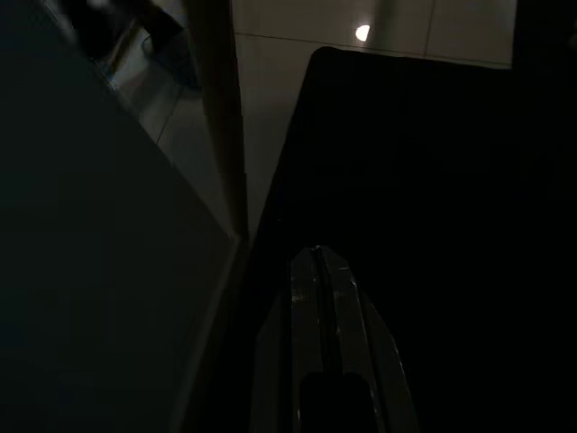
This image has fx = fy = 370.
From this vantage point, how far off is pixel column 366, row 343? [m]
Roughly 0.075 m

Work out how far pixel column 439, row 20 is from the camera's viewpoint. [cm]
Roughly 99.0 cm

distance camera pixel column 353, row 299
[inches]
Roughly 3.3 in

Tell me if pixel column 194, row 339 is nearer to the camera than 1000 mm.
Yep

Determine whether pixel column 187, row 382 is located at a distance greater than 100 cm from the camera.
Nope

